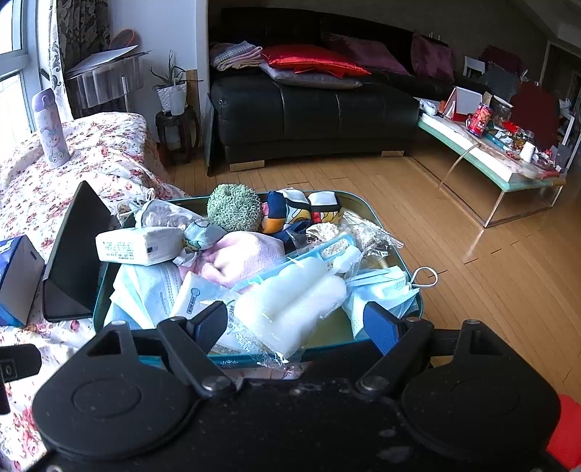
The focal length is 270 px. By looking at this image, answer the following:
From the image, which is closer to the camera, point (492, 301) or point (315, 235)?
point (315, 235)

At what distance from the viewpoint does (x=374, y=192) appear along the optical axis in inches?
41.74

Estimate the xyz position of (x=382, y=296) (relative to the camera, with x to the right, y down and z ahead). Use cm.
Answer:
(7.4, 4.9, 22.2)

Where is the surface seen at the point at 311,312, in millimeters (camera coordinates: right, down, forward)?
(10, 51, 184)

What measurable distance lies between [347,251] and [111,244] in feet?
0.697

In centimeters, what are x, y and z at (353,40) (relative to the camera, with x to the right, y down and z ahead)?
(46.7, -165.8, 179.1)

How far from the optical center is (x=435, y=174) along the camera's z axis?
4.048ft

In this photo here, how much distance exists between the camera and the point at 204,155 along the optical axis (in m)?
1.122

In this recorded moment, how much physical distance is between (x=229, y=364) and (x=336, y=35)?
2.431 meters

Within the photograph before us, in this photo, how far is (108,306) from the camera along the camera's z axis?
0.609 ft

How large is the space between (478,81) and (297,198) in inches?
138.14

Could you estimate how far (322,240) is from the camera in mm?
278

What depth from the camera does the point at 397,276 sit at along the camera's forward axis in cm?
22.7

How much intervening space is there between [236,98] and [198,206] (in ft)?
2.498

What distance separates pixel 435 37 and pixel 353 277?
134.18 inches

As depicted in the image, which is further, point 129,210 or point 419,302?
point 129,210

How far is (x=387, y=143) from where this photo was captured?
1.247m

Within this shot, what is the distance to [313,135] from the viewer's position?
1.074 meters

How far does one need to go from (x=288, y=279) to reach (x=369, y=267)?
0.087 metres

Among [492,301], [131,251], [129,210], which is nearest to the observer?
[131,251]

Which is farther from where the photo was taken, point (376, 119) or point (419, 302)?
point (376, 119)

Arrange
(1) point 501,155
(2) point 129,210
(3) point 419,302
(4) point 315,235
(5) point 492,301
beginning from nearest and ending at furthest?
(3) point 419,302 → (4) point 315,235 → (2) point 129,210 → (5) point 492,301 → (1) point 501,155

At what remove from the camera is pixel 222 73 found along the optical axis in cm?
108.5
